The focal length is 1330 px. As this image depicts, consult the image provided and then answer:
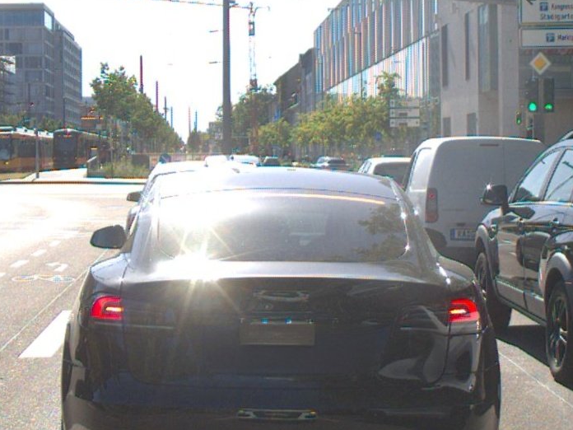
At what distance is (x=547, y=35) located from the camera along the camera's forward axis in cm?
3312

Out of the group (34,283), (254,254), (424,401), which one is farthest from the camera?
(34,283)

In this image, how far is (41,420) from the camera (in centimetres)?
770

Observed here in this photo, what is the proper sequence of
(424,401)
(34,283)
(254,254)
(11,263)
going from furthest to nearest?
(11,263) → (34,283) → (254,254) → (424,401)

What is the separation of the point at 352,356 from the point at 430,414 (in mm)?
374

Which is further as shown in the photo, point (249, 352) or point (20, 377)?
point (20, 377)

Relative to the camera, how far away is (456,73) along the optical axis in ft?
262

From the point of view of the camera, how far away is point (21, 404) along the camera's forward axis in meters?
8.34

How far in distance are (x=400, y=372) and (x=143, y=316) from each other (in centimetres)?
106

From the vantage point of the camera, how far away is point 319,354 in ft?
17.8

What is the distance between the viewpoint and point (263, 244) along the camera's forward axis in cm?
817

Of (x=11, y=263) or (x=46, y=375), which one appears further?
(x=11, y=263)

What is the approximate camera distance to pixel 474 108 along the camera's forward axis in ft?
245

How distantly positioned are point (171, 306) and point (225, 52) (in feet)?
208

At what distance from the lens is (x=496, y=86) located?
233 ft

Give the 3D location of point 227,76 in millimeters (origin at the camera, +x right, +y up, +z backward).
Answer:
(-3055, 6818, -68210)

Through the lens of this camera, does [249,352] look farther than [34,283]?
No

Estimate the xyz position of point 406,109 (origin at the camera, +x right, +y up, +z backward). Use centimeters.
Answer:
(715, 605, -7942)

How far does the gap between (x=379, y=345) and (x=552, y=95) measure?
67.9m

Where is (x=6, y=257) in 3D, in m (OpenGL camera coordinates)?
(-4.11, -0.59, -19.51)

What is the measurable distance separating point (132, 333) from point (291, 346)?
0.64 m

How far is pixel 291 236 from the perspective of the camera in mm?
8252

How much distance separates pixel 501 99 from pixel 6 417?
61773 mm
